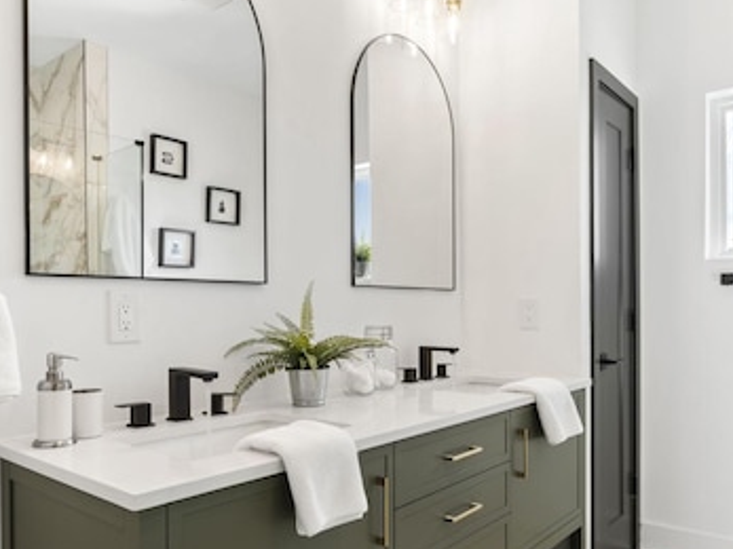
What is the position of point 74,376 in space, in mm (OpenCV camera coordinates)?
(-666, 237, 1434)

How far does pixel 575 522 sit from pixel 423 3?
208 centimetres

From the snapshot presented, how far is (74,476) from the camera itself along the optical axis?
105cm

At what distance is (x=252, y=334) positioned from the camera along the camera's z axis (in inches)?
72.0

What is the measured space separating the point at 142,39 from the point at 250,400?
1002 mm

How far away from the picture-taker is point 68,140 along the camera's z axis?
1456mm

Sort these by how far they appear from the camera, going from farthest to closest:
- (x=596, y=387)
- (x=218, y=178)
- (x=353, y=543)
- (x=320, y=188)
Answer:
(x=596, y=387) > (x=320, y=188) > (x=218, y=178) > (x=353, y=543)

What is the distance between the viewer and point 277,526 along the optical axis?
45.3 inches

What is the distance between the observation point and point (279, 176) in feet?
6.40

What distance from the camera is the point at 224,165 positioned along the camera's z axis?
178 centimetres

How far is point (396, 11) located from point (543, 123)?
28.2 inches

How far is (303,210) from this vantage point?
202 cm

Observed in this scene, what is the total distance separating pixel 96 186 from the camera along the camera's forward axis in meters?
1.50

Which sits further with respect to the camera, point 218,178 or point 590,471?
point 590,471

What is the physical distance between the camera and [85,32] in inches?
59.3

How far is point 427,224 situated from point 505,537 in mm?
1237

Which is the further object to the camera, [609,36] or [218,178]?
[609,36]

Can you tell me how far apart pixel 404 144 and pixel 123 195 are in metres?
1.22

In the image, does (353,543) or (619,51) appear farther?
(619,51)

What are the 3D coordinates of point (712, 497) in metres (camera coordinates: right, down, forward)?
(1.53, 0.99, 2.72)

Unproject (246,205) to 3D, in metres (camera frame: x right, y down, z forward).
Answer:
(-0.34, -0.19, 1.82)

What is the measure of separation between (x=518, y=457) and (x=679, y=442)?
4.44ft

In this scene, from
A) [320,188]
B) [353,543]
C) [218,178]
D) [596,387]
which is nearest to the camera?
[353,543]
